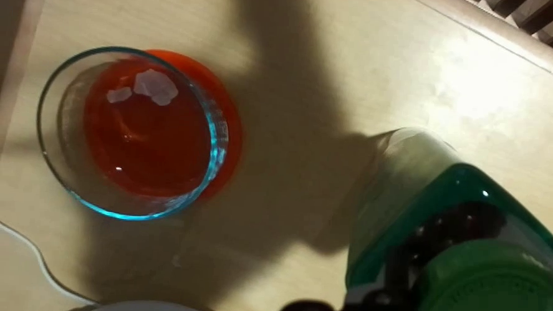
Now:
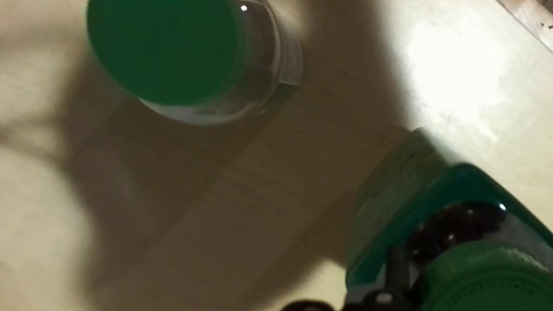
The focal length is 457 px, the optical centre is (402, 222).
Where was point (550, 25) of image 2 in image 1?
out of view
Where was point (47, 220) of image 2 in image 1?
[295, 295]
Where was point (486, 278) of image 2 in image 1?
moved
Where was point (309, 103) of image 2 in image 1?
hidden
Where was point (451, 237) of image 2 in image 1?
moved
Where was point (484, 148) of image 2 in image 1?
out of view
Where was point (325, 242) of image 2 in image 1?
hidden
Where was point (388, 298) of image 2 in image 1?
on the gripper
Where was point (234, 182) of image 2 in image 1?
hidden
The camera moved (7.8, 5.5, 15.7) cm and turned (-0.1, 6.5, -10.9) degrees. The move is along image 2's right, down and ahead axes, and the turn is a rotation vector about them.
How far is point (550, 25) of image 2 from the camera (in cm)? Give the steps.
Same point in image 1: out of view, so can't triangulate
Estimated depth: about 35.7 cm
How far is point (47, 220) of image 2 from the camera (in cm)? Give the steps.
Same point in image 1: (295, 295)
Lens distortion: small
With the camera's turn undone = (295, 295) rotated by (0.1, -6.5, 10.9) degrees = (226, 269)
Shift in x = 226 - 47 = 179 px
Pixels from centre = 226 - 402 = -176 px
Depth = (focal length * move right - pixels from centre * move ahead) / shift = (457 * 7.8 - (-176) * 15.7) / 179 = (3564.6 - (-2763.2)) / 179 = 6327.8 / 179 = 35.4 cm
